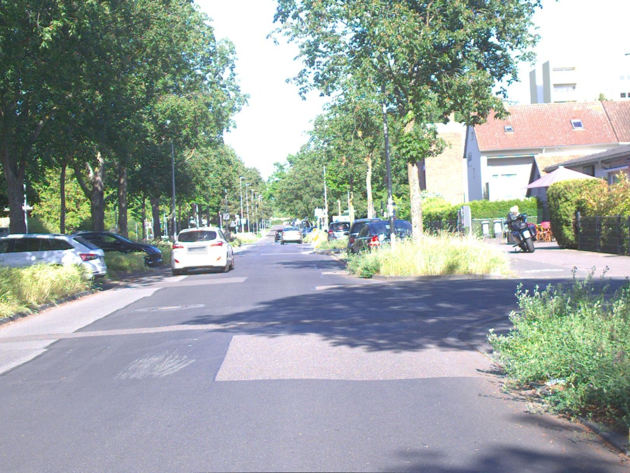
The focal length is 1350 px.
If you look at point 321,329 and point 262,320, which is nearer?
point 321,329

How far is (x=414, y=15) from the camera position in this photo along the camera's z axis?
3283cm

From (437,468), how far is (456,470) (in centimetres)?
11

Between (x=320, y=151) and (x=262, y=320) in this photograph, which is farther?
(x=320, y=151)

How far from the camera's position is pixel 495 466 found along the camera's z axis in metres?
8.39

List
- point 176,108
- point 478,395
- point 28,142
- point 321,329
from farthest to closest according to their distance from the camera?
point 176,108 → point 28,142 → point 321,329 → point 478,395

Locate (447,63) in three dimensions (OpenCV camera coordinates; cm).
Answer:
(336, -435, 3413)

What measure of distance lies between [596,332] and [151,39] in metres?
24.2

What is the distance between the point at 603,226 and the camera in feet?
132

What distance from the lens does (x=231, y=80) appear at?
65.2 m

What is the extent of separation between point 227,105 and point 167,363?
1596 inches

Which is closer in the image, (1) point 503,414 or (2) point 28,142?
(1) point 503,414

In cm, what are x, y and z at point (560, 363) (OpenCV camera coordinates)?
(189, 97, 1044)

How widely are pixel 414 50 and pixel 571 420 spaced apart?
22.9m

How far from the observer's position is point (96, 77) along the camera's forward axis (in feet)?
115

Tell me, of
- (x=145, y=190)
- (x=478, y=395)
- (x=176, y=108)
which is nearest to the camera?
(x=478, y=395)

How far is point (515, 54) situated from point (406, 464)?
28911 millimetres

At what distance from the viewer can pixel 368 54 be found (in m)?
34.6

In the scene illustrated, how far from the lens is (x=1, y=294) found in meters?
23.2

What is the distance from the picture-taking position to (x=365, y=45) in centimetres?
3545

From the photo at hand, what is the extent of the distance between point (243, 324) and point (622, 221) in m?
21.5

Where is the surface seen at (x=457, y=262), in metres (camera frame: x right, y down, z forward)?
(3.32, 0.61, 31.52)

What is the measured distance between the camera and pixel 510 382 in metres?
12.6
